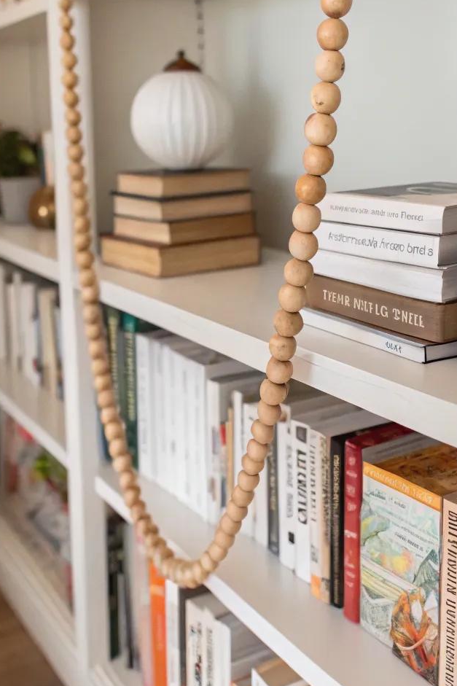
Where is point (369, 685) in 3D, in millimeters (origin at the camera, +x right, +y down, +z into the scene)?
(137, 330, 881)

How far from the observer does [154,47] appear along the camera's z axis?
1462mm

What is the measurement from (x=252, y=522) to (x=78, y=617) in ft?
1.77

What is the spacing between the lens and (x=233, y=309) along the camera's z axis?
3.46ft

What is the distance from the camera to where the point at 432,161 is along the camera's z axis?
3.64 ft

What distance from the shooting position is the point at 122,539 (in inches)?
60.6

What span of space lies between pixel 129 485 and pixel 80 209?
41 centimetres

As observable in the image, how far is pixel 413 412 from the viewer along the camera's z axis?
2.33ft

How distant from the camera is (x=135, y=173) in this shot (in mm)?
1321

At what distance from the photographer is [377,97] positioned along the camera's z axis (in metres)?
1.18

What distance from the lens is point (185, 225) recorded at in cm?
126

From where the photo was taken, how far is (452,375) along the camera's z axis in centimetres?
74

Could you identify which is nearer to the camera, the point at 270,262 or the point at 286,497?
the point at 286,497

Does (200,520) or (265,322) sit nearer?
(265,322)

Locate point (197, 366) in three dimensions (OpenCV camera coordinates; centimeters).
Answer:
(-4, 3, 122)

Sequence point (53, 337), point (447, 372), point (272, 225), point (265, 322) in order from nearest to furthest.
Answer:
point (447, 372) < point (265, 322) < point (272, 225) < point (53, 337)

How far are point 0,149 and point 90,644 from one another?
108cm

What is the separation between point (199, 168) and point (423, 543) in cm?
70

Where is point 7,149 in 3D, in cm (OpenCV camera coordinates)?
(-51, -44, 198)

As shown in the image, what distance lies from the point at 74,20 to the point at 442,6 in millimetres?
563

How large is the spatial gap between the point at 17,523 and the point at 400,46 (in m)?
1.43

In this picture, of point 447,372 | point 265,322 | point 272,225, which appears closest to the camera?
point 447,372

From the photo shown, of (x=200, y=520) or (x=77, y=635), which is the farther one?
(x=77, y=635)
